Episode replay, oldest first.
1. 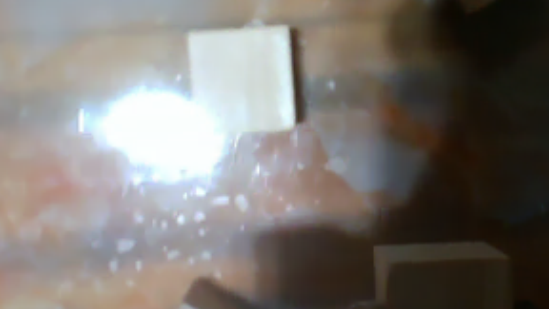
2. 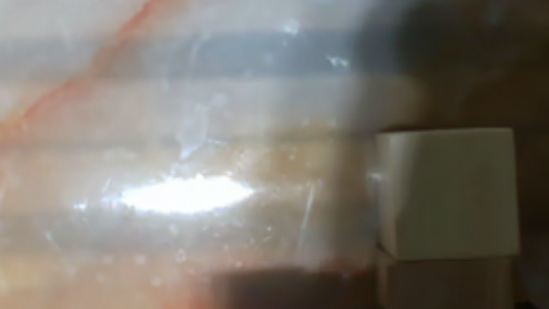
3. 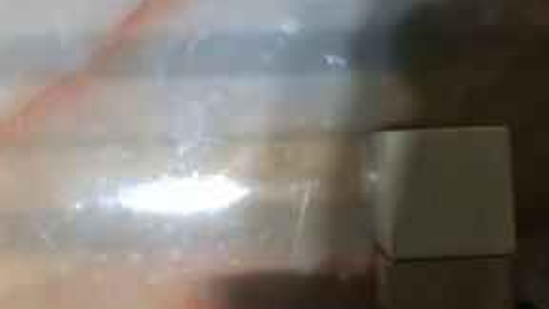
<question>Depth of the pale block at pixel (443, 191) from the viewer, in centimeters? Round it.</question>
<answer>20 cm</answer>
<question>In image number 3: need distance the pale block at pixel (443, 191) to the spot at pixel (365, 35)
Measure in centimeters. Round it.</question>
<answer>5 cm</answer>
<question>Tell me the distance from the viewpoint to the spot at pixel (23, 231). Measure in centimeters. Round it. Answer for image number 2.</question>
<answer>23 cm</answer>
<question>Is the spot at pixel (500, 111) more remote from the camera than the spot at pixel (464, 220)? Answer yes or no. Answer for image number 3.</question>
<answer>yes</answer>
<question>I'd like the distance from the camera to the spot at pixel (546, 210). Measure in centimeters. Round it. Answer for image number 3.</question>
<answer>23 cm</answer>
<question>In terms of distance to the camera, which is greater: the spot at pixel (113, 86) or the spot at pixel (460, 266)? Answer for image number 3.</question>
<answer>the spot at pixel (113, 86)</answer>
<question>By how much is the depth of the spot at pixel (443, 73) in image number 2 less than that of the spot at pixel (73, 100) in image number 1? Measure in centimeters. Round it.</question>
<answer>5 cm</answer>
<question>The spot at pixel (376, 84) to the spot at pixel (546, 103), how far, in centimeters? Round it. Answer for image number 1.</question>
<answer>5 cm</answer>
